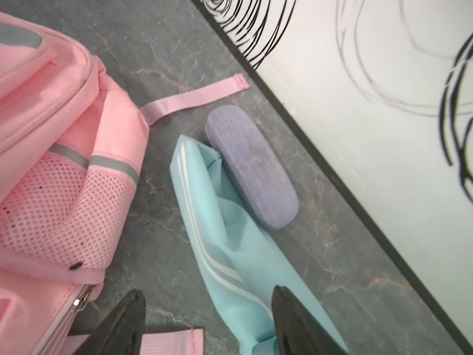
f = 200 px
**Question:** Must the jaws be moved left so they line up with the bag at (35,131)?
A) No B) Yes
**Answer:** B

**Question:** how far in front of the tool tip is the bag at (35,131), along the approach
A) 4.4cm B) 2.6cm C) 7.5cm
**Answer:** C

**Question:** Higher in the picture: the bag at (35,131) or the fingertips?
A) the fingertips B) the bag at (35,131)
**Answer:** B

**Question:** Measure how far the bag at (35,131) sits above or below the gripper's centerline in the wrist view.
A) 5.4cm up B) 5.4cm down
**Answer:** A

